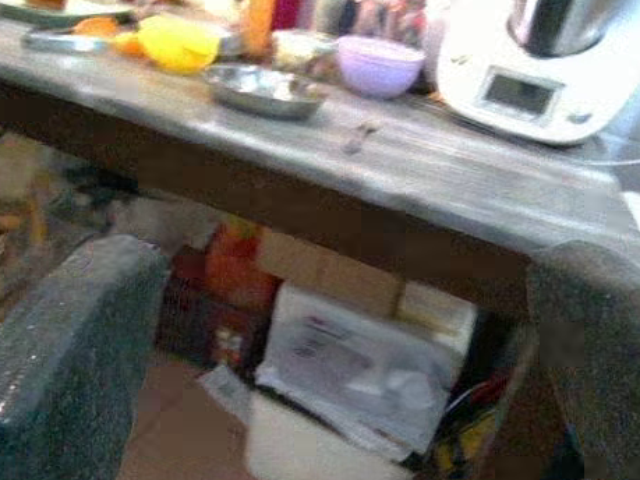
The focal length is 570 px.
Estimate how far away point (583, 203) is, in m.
0.61
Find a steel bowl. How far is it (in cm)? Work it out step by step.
Position in the image: (265, 98)
Endpoints: (204, 77), (320, 104)
Size in pixels = sqrt((320 - 204)^2 + (104 - 77)^2) = 119 px
Real size: about 13.7 cm
Distance = focal length * real size / size in pixels = 570 * 13.7 / 119 = 65.6 cm
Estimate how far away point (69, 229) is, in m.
1.18
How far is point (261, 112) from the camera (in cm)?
64.8
